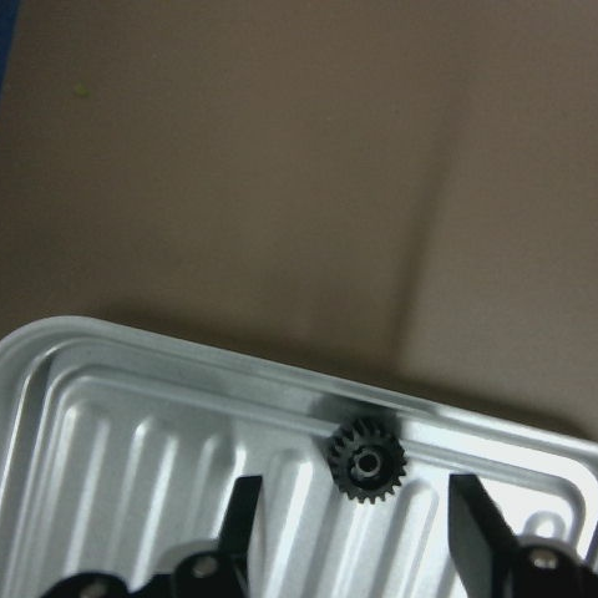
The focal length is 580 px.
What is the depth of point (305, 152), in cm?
16.6
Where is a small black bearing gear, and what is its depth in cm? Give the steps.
Location: (366, 460)
Endpoints: (336, 432), (394, 490)
Size in pixels = sqrt((394 - 336)^2 + (490 - 432)^2) = 82 px
Actual size ≈ 2.2 cm
Distance = focal length * actual size / size in pixels = 580 * 2.2 / 82 = 15.6 cm
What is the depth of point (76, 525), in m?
0.172
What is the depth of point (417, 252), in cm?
17.0
